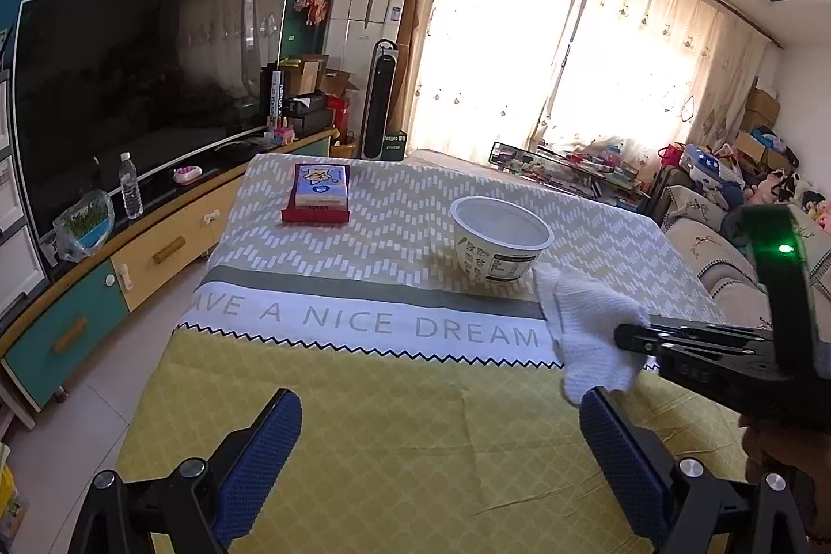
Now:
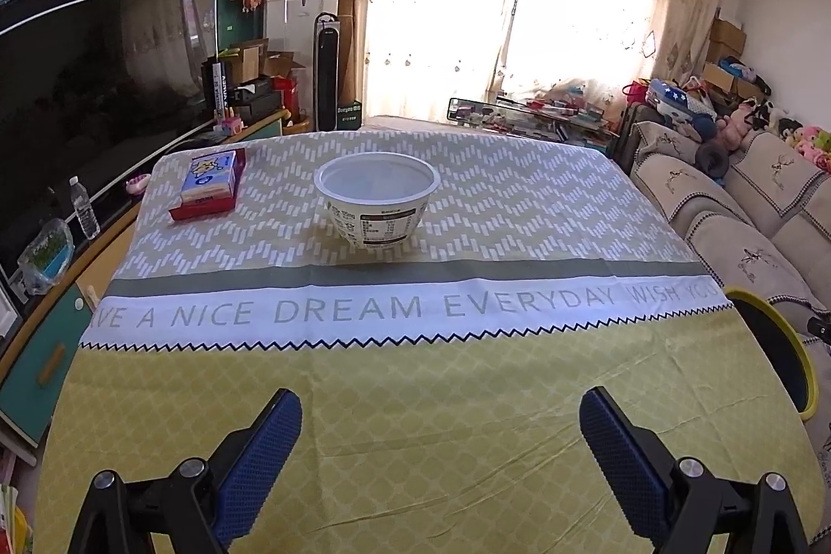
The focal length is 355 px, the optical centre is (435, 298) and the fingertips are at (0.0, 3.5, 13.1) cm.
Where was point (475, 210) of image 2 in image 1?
[562, 262]
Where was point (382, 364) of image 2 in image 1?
[515, 381]
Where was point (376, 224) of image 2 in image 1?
[504, 264]
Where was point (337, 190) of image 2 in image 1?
[476, 228]
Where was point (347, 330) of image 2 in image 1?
[481, 350]
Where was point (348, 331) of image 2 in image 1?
[482, 351]
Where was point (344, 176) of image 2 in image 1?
[477, 216]
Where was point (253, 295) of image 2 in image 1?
[389, 308]
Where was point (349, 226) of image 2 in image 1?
[479, 261]
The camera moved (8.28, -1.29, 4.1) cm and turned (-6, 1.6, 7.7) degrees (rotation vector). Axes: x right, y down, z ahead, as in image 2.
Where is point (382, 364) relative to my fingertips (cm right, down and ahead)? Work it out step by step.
In image 1: (515, 381)
Lens distortion: small
Without the rotation = (515, 381) rotated by (6, -1.6, -7.7) degrees = (511, 332)
Disparity in x = 511 - 382 = 129 px
Pixels from centre = 511 - 435 = 76 px
Depth = (focal length * move right - pixels from centre * move ahead) / disparity = (355 * 8.28 - 76 * 4.1) / 129 = (2939.4 - 311.6) / 129 = 2627.8 / 129 = 20.4 cm
Right of the camera = (x - centre x) * depth / focal length = (382 - 435) * 20.4 / 355 = -3.0 cm
Down from the camera = (y - centre y) * depth / focal length = (364 - 298) * 20.4 / 355 = 3.8 cm
From the fingertips = (right, down, depth) - fingertips = (-3.0, 3.8, 20.4) - (0.0, 3.5, 13.1) = (-3.0, 0.3, 7.3) cm
Between the fingers? no
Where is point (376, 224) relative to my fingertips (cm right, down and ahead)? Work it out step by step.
In image 1: (504, 264)
Lens distortion: small
Without the rotation = (504, 264) rotated by (6, -1.6, -7.7) degrees = (487, 218)
Disparity in x = 487 - 376 = 111 px
Pixels from centre = 487 - 435 = 52 px
Depth = (focal length * move right - pixels from centre * move ahead) / disparity = (355 * 8.28 - 52 * 4.1) / 111 = (2939.4 - 213.2) / 111 = 2726.2 / 111 = 24.6 cm
Right of the camera = (x - centre x) * depth / focal length = (376 - 435) * 24.6 / 355 = -4.1 cm
Down from the camera = (y - centre y) * depth / focal length = (224 - 298) * 24.6 / 355 = -5.1 cm
From the fingertips = (right, down, depth) - fingertips = (-4.1, -5.1, 24.6) - (0.0, 3.5, 13.1) = (-4.1, -8.6, 11.5) cm
Between the fingers? no
